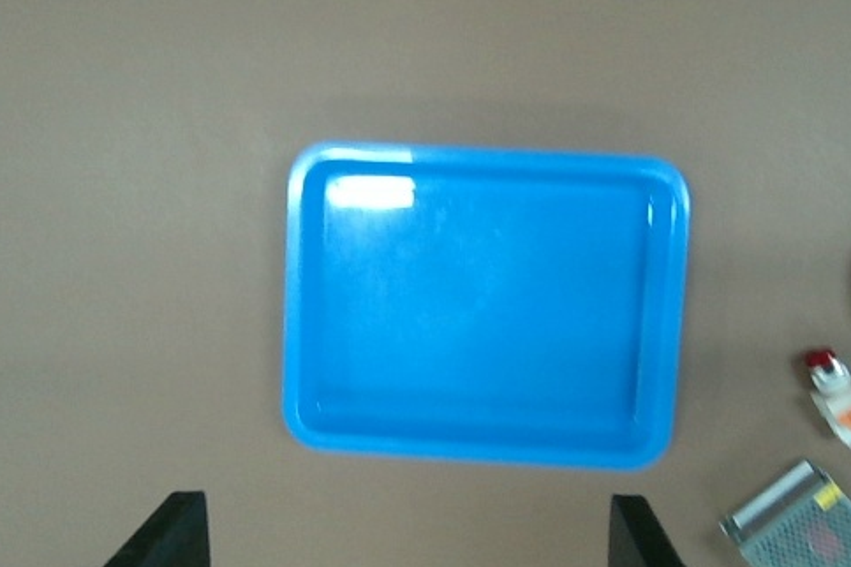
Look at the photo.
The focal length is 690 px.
EE-frame delta to the blue tray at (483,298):
4 cm to the right, 0 cm up, 44 cm forward
